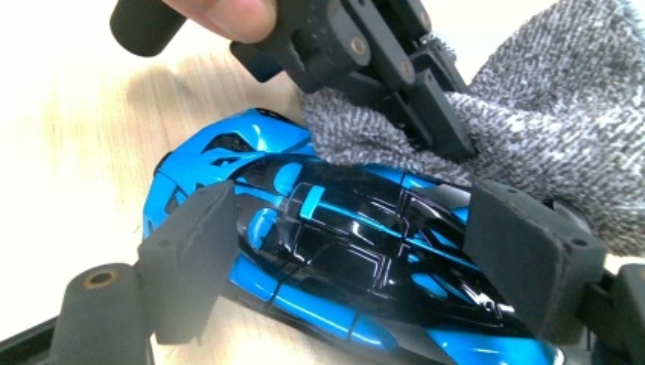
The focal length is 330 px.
[request] For this image, determine the depth of the spot at pixel column 190, row 116.
A. 74 mm B. 158 mm C. 35 mm
[reply] B
[request] how about the spot at pixel column 130, row 163, is it farther than 300 mm from the camera
A. Yes B. No
[reply] B
[request] camera to the spot at pixel column 574, row 125 distance pls
A. 108 mm B. 68 mm
[reply] A
[request] How far does the cloth at pixel column 562, row 120 lie from the point of view of this shot?
A. 51 mm B. 23 mm C. 111 mm
[reply] C
[request] In this photo, does the spot at pixel column 216, row 137 lie less than 200 mm from the point the shot was taken from?
A. No B. Yes
[reply] B
[request] distance camera the spot at pixel column 562, row 128
A. 170 mm B. 267 mm C. 108 mm D. 69 mm
[reply] C
